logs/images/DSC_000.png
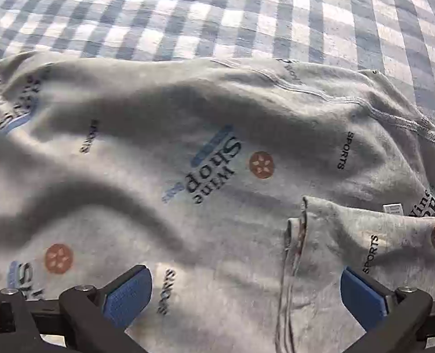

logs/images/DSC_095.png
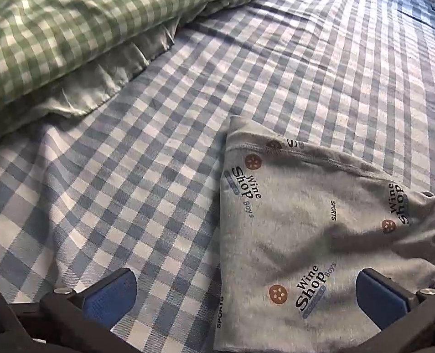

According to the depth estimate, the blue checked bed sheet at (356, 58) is 52.8 cm from the camera.
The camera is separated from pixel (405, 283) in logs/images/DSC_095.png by 27.6 cm.
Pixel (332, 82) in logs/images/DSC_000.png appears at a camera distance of 23.3 cm.
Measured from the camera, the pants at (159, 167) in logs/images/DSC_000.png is 19.6 cm away.
